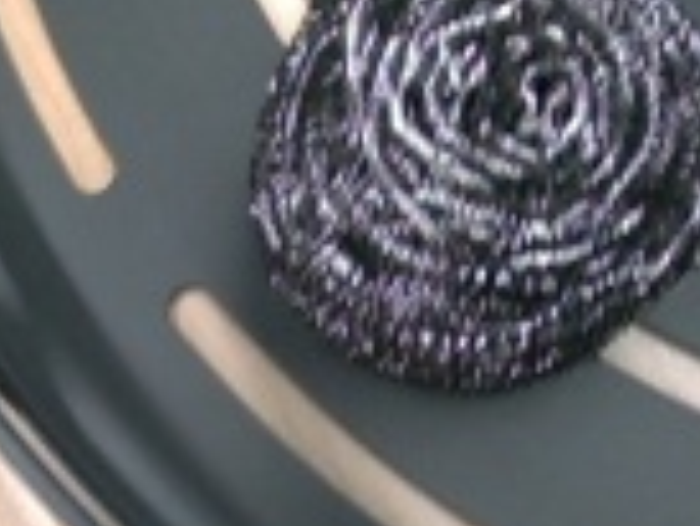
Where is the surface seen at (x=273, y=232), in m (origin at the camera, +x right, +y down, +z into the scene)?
(-0.011, -0.004, 0.148)

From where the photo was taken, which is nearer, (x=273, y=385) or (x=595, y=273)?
(x=595, y=273)

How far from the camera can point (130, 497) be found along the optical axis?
0.539ft

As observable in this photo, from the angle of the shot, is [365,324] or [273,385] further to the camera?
[273,385]

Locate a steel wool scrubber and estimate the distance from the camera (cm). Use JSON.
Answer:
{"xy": [498, 145], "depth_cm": 14.0}

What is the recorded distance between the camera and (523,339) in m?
0.14

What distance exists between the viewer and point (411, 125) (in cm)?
14.0

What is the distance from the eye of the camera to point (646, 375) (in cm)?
17.5

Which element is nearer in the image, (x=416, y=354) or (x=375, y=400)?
(x=416, y=354)

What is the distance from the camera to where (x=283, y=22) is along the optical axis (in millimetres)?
183

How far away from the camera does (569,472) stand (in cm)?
17.2

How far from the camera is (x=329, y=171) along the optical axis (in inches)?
5.57

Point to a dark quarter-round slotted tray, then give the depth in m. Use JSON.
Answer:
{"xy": [99, 17], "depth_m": 0.181}

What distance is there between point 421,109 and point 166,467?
2.63 inches

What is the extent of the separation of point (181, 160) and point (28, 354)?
39 millimetres

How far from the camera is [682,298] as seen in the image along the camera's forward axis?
0.18 m

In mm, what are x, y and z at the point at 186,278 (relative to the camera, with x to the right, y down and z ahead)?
(-26, 3, 173)

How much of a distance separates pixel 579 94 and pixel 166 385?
0.07m

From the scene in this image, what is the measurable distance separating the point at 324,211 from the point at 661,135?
43 millimetres
